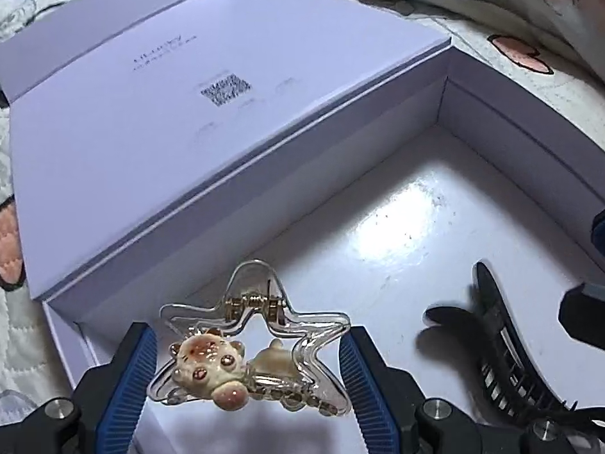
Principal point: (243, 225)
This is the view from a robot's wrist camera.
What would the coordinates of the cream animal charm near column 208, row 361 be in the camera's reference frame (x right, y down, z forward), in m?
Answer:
-0.009, 0.032, 0.092
